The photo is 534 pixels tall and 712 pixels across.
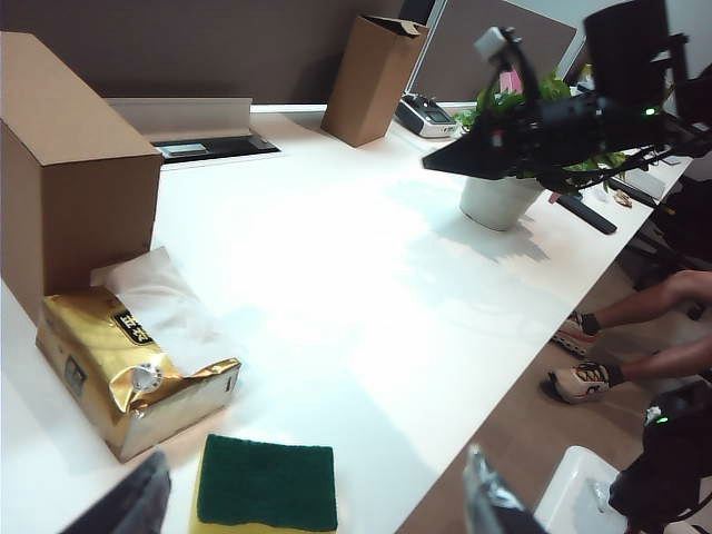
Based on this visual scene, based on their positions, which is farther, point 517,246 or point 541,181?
point 517,246

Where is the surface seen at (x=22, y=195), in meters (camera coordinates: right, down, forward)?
(-0.254, -0.054, 0.376)

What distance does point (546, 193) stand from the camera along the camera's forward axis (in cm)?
132.6

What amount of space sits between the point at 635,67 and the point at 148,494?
0.44 m

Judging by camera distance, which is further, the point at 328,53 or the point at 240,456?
the point at 328,53

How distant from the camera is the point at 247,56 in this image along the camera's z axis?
900 millimetres

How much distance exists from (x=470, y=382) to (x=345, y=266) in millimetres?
229

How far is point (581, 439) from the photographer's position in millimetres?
1851

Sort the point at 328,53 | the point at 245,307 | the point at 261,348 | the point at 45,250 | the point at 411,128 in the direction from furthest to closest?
the point at 411,128 → the point at 328,53 → the point at 245,307 → the point at 261,348 → the point at 45,250

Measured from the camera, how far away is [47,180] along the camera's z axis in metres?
0.35

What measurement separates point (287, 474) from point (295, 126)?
2.656ft

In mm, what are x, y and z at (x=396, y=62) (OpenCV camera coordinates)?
(62, -413, 1017)

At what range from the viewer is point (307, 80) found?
105.9 centimetres

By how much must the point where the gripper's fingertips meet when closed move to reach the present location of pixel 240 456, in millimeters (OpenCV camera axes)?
(-86, 106, 292)

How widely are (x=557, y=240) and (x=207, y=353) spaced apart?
2.858 feet

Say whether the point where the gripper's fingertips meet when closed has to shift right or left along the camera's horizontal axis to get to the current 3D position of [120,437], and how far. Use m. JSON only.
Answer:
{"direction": "left", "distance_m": 0.166}

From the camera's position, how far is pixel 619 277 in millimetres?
3193

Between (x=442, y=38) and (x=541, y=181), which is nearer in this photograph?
(x=541, y=181)

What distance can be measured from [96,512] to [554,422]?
2.02 meters

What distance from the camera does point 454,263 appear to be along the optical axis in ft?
2.73

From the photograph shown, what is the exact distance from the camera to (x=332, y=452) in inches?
16.40

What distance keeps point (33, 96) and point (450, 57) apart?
1.27 m

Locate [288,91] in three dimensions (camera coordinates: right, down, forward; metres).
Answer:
(-0.158, -0.363, 1.039)

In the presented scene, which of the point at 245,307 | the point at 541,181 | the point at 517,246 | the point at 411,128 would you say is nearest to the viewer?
the point at 245,307

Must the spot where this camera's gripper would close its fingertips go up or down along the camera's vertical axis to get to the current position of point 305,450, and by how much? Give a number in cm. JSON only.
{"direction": "down", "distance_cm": 10.9}

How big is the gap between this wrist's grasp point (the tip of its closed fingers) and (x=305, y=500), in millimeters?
314

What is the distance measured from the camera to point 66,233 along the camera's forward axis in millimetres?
387
